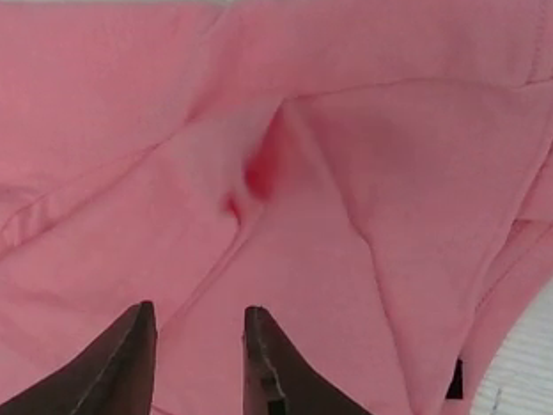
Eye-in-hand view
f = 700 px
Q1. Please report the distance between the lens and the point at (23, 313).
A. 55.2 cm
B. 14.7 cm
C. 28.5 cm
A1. C

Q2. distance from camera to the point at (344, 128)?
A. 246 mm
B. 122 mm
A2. A

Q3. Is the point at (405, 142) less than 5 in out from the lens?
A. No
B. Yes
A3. A

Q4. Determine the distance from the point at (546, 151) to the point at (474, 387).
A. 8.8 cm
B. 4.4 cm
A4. A

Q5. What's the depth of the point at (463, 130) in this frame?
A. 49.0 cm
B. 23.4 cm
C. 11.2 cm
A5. B

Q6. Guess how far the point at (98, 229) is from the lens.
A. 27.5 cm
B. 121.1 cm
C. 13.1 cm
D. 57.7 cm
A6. A

